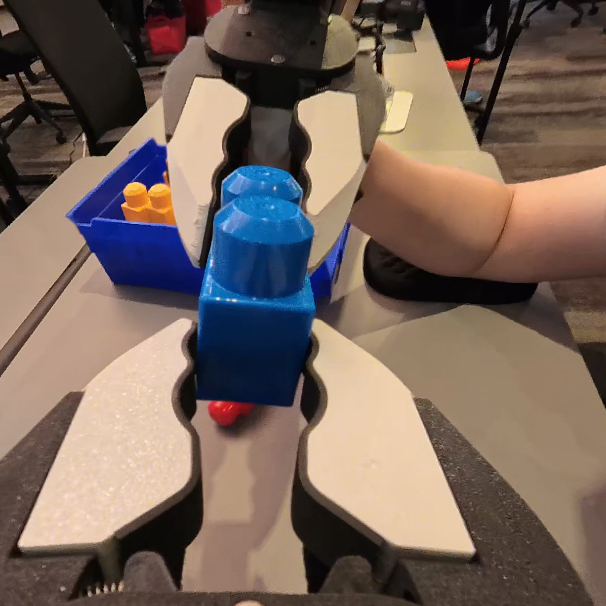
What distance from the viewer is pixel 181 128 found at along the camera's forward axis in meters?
0.17

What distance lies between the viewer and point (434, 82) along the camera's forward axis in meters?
1.11

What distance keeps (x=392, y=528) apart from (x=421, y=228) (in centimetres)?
36.5

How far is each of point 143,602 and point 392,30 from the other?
1.75m

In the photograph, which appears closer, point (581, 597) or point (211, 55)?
point (581, 597)

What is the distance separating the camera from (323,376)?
0.328 ft

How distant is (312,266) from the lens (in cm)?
15.2

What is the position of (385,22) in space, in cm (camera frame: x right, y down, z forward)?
(26.2, -95.2, 157.1)

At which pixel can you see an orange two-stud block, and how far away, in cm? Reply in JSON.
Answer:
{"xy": [146, 203], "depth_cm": 48.0}

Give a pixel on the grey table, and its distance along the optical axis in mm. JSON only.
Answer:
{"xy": [472, 387], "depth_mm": 383}

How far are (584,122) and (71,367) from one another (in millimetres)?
3001

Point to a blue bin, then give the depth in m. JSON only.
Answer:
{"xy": [133, 249], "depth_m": 0.435}

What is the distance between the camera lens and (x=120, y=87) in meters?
1.38

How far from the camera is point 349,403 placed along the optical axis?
0.09 meters

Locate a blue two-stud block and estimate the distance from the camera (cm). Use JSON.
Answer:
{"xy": [251, 351], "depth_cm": 10.9}

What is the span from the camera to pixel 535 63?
3.37 meters

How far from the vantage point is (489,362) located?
40.7 centimetres

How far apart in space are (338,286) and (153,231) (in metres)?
0.22

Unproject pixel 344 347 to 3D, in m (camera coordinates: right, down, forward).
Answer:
(0.010, 0.014, 0.114)
